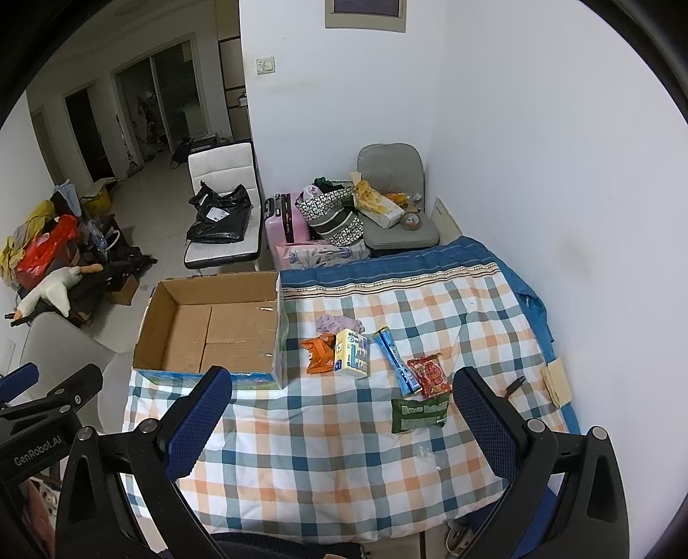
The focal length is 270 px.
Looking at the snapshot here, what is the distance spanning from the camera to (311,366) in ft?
1.765

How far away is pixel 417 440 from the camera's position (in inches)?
17.87

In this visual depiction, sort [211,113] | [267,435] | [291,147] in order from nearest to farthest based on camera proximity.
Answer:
[267,435]
[291,147]
[211,113]

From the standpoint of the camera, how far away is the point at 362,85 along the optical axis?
1.001 meters

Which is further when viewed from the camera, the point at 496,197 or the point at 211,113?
the point at 211,113

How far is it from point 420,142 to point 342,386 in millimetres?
1327

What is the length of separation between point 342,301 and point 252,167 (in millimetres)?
1035

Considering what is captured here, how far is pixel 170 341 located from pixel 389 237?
3.461 feet

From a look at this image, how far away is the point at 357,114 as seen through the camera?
1.129 m

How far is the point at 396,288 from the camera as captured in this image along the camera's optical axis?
2.234 ft

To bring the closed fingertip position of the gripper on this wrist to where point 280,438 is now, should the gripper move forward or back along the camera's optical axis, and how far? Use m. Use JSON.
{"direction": "forward", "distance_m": 0.319}

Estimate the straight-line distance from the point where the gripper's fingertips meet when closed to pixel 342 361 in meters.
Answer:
0.395

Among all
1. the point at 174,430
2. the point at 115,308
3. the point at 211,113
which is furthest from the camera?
the point at 211,113

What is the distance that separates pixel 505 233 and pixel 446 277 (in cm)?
33.6

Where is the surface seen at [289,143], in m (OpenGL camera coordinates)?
(-0.277, 0.783, -1.224)

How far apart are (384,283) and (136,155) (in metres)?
4.841

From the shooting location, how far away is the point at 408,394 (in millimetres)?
509

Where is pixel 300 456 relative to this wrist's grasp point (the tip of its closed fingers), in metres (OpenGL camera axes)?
(-0.079, -0.274, -0.300)

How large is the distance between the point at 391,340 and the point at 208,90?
13.361 feet

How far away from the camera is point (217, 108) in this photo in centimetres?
282.4

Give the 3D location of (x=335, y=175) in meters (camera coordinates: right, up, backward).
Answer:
(-0.037, 0.656, -1.397)

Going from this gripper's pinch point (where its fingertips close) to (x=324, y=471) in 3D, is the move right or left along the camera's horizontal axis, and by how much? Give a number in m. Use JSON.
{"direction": "left", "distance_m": 0.033}

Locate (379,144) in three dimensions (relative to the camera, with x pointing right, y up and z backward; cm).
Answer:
(20.1, 79.6, -126.3)

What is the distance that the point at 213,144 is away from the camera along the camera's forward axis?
9.889 feet

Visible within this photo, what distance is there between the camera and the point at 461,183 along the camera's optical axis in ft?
3.383

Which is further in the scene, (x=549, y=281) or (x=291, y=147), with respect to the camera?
(x=291, y=147)

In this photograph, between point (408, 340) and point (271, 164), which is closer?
point (408, 340)
